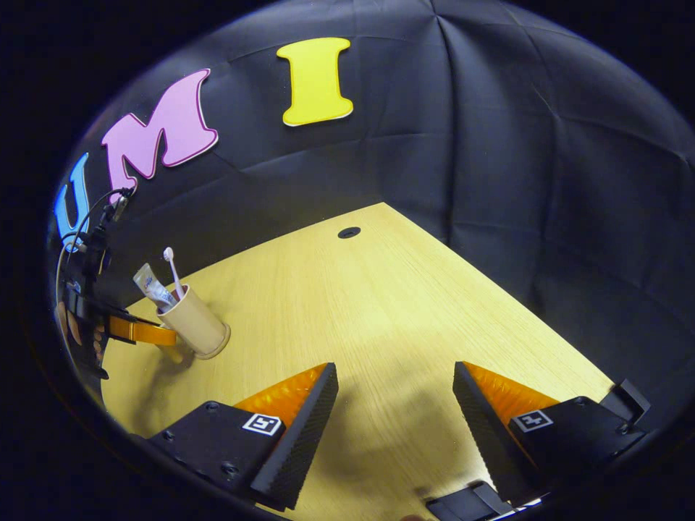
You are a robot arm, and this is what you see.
Could you check which is nearer to the camera, the table seen at [369, 304] or pixel [451, 375]?
pixel [451, 375]

Judging by depth only, is pixel [246, 305] nearer to the viewer than pixel [565, 331]? (yes/no)
Yes.

How much extra distance from the camera does pixel [378, 168] have compared with pixel [256, 163] in inches? No need to be exact.
4

how far away is the table seen at [369, 304] from pixel [565, 331]
Give it in inches. No need to be exact.
26

From the camera, how far is pixel [473, 225] in inches? No need to be exact.
23

How much distance separates the camera from pixel [285, 281] in inches? No need to be exact.
17

